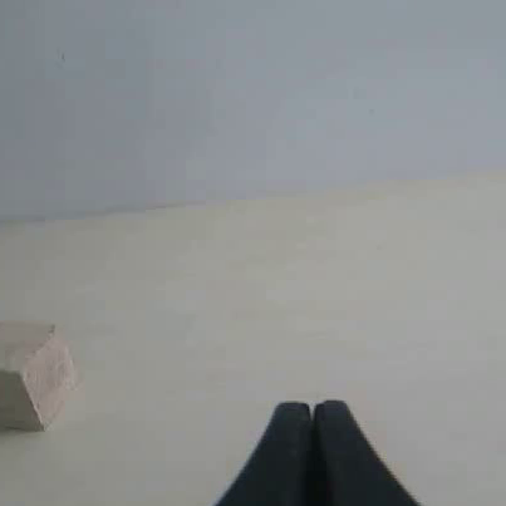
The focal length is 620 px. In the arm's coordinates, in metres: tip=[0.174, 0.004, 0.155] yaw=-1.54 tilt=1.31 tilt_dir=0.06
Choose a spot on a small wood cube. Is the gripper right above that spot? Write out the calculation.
Small wood cube: pixel (16, 374)
Spot straight below the gripper: below the image
Error right in the image ≈ -0.190 m
Error up in the image ≈ 0.202 m
Image right, in the arm's axes = (cos(yaw), sin(yaw)) = (cos(-1.54), sin(-1.54)) = (0.031, -1.000)
Image up, in the arm's axes = (-sin(yaw), cos(yaw)) = (1.000, 0.031)
Move = error right · image right + error up · image up = -0.190 · (0.031, -1.000) + 0.202 · (1.000, 0.031) = (0.196, 0.196) m
New position = tip + move = (0.174, 0.004) + (0.196, 0.196) = (0.370, 0.200) m
Length of the move = √(0.196² + 0.196²) = 0.277 m
Lined up (within 0.02 m)? 0.277 ≥ 0.02, so no
